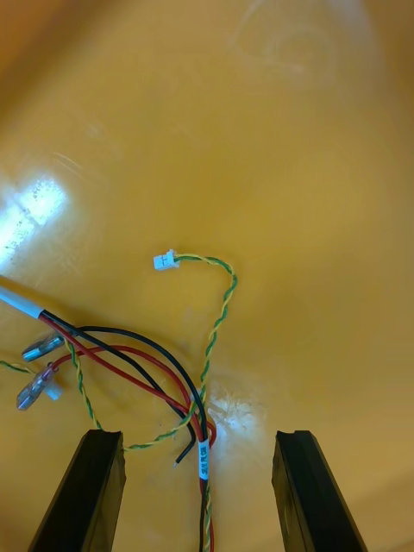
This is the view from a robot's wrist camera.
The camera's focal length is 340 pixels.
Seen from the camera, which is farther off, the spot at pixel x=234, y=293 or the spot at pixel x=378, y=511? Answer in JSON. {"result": "spot at pixel x=378, y=511"}
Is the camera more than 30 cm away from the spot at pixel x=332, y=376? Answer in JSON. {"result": false}
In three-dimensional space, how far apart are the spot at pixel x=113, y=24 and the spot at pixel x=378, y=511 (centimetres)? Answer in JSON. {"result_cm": 22.9}
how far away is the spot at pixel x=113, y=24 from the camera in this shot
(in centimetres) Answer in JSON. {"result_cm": 10.0}
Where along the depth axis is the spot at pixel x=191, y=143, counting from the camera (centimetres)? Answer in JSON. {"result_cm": 11.1}
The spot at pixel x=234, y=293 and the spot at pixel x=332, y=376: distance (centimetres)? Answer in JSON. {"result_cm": 5.5}
